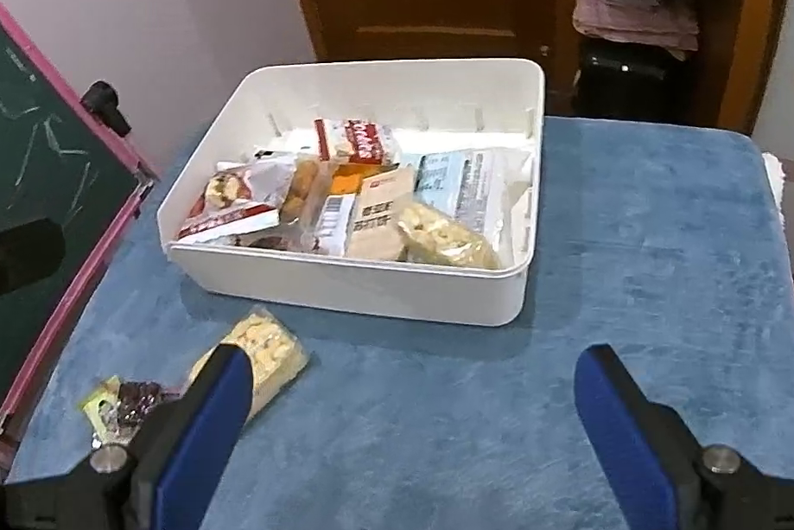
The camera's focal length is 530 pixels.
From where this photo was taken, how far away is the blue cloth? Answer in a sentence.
The distance from the camera to the blue cloth is 30.4 cm.
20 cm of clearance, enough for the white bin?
no
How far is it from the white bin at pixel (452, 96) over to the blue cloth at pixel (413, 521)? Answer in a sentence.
The white bin at pixel (452, 96) and the blue cloth at pixel (413, 521) sit about 38.6 cm from each other.
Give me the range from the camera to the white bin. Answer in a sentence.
The white bin appears at a camera distance of 52.0 cm.
